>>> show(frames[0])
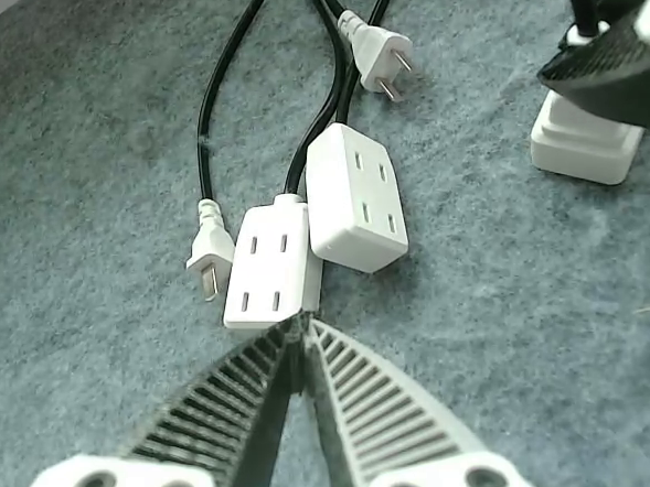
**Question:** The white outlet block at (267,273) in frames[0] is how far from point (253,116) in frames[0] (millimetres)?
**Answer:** 94 millimeters

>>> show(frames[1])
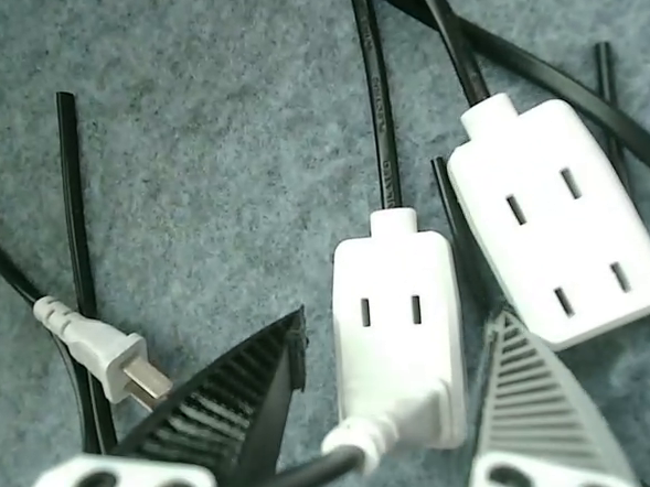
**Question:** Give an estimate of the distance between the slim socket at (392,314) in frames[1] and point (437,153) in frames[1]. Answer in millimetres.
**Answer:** 45 millimeters

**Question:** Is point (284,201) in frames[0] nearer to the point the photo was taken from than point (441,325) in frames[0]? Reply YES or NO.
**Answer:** NO

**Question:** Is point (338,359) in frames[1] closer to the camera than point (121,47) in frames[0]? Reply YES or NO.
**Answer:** YES

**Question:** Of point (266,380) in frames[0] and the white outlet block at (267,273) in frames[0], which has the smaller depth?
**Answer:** point (266,380) in frames[0]

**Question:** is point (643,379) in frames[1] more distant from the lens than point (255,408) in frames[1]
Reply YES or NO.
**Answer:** YES

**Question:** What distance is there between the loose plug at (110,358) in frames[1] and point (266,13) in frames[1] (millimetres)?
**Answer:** 108 millimeters

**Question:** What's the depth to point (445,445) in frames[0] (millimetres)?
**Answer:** 81 millimeters

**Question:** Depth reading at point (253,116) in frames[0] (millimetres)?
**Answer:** 235 millimeters

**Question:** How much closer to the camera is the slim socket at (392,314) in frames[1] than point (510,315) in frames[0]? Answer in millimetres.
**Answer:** 42 millimeters

